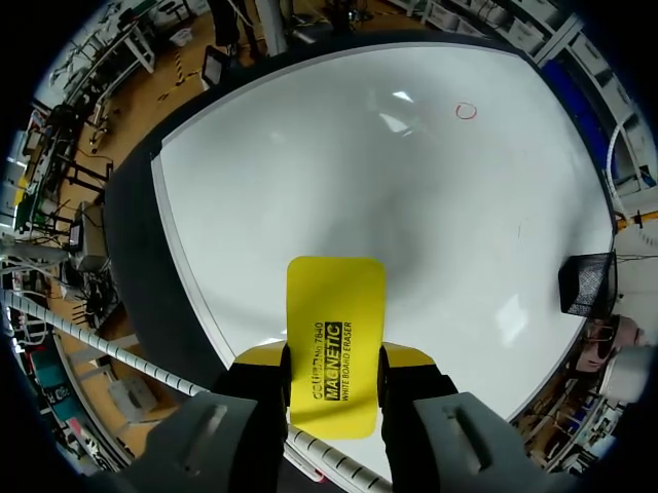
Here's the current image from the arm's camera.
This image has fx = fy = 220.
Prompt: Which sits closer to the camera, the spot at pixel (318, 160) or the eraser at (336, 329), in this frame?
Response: the eraser at (336, 329)

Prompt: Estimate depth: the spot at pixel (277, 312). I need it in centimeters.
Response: about 18 cm

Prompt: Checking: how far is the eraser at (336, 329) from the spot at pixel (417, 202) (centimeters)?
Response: about 14 cm

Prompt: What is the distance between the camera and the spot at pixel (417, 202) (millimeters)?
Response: about 185 mm

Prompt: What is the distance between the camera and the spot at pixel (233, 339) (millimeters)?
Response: about 173 mm

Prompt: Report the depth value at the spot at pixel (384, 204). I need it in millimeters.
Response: about 184 mm

